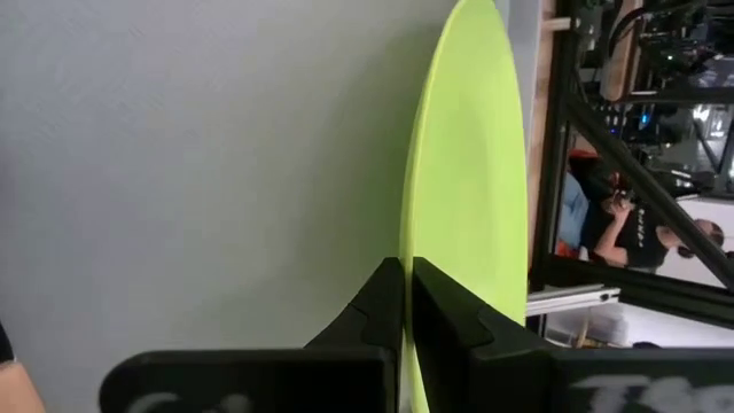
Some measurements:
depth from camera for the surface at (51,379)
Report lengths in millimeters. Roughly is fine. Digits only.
83

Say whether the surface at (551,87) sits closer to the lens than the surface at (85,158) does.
no

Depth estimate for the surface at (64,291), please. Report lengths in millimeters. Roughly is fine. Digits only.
82

